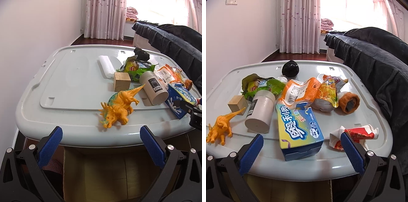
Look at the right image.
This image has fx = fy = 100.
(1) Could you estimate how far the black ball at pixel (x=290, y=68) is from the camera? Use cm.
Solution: About 29.5 centimeters from the camera.
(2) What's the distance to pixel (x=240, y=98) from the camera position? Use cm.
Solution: Close to 18.6 centimeters.
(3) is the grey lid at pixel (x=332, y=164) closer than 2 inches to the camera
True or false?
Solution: false
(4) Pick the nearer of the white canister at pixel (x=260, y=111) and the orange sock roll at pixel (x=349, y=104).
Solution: The white canister.
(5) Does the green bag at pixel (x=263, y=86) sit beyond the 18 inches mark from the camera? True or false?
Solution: false
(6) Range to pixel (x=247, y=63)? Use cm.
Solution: Estimated at 86.3 centimeters.
